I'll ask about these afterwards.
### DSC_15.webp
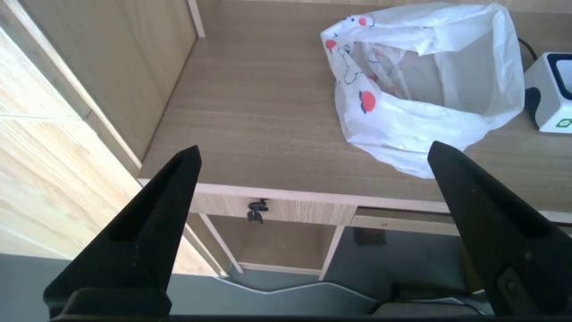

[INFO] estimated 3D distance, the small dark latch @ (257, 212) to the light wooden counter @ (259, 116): 153 mm
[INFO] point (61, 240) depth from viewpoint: 716 mm
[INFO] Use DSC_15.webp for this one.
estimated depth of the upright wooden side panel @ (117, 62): 351 mm
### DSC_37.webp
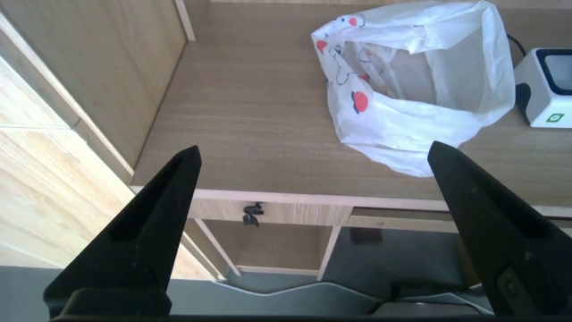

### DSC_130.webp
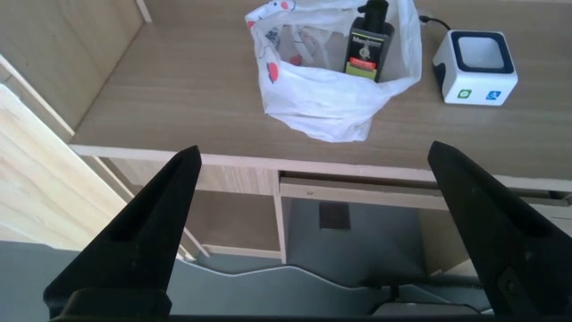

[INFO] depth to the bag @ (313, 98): 397 mm
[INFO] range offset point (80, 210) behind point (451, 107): 196 mm
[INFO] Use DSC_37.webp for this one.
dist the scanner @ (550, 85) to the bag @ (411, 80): 188 mm
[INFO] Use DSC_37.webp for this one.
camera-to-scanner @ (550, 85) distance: 417 mm
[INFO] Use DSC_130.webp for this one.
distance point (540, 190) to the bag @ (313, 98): 432 mm
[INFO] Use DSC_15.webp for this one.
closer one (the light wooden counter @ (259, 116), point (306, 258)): The light wooden counter @ (259, 116)
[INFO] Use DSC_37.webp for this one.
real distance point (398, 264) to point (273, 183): 824 mm
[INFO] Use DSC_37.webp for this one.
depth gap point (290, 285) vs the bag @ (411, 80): 496 mm
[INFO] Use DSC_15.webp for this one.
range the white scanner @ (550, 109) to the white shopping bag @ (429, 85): 169 mm
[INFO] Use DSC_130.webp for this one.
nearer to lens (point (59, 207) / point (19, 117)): Point (19, 117)
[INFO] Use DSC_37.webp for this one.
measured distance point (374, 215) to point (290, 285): 627 mm
